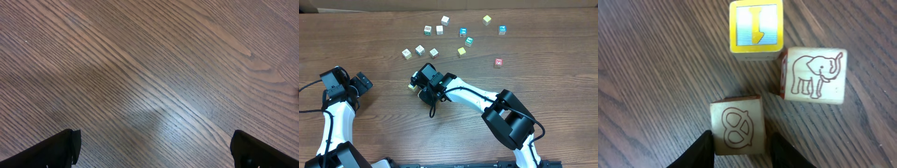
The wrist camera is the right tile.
Query: You're trying to reach the elephant cube at (814, 75). Move left or right?
Result: right
Query: please estimate depth for the yellow-framed cube at (756, 29)
Result: about 0.084 m
Query: How far must I translate sideways so my jaws align with the yellow-framed cube at (756, 29)?
Result: right by 0.006 m
Query: What is the Euclidean distance from the gripper fingertips to the pretzel cube at (737, 125)?
Result: about 0.017 m
Query: Which direction along the image's vertical axis must the gripper shift to point at the yellow-framed cube at (756, 29)?
Result: up
Query: How much distance separates the camera from the elephant cube at (814, 75)?
Result: about 0.079 m
